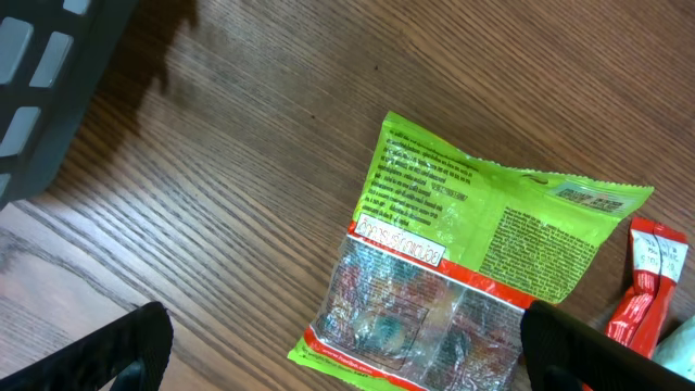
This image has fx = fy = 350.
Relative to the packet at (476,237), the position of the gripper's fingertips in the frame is lower.
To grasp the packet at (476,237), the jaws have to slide right.
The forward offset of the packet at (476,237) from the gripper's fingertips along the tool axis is 3 inches.
